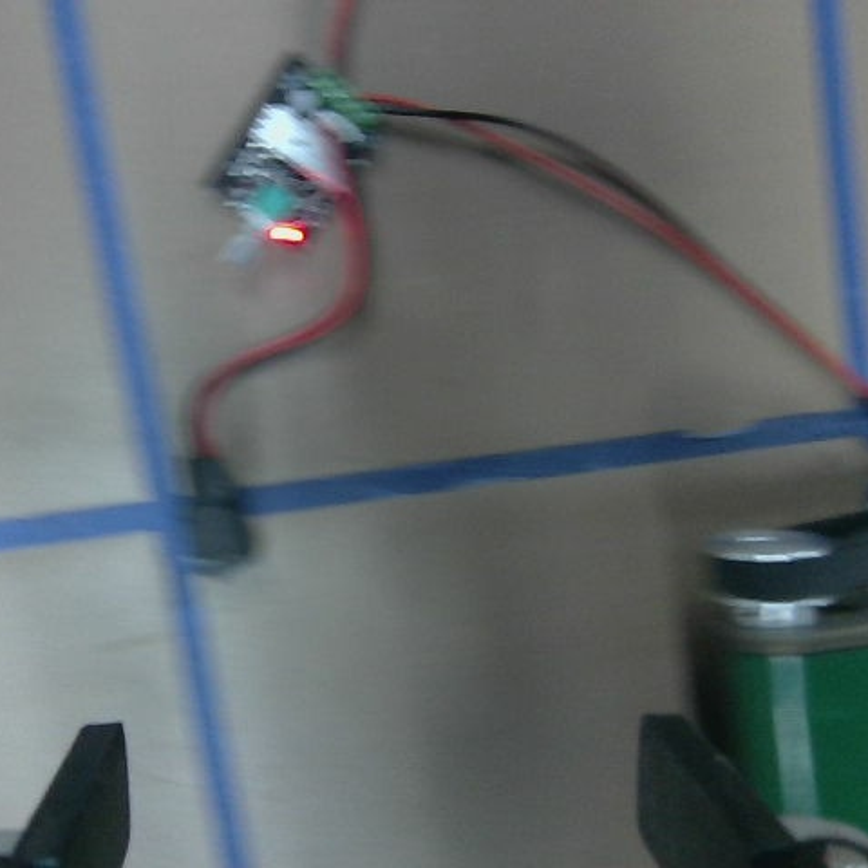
Is 7.2 cm more than the distance from the fingertips to the black connector at (219, 532)? Reply YES or NO. Answer: NO
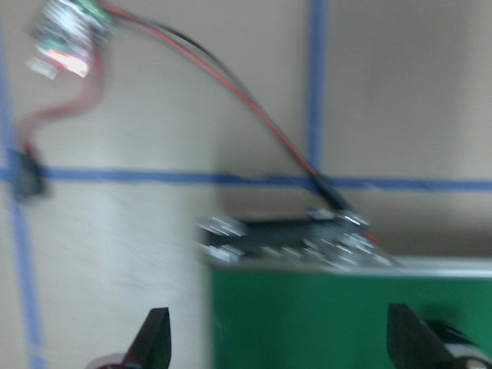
Is 13 cm more than the distance from the fingertips to the black connector at (28, 176)? Reply YES or NO. Answer: NO
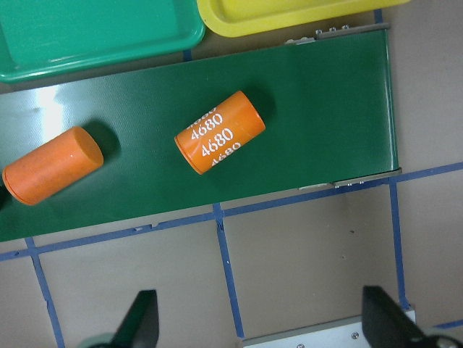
Is 46 cm more than the distance from the fingertips to the orange cylinder at (71, 155)? Reply YES or NO. Answer: YES
